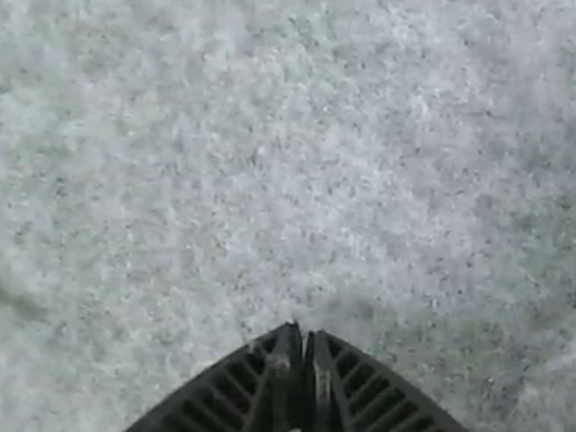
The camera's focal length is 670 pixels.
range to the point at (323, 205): 15.4 cm
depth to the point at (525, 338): 14.9 cm
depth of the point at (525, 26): 16.7 cm
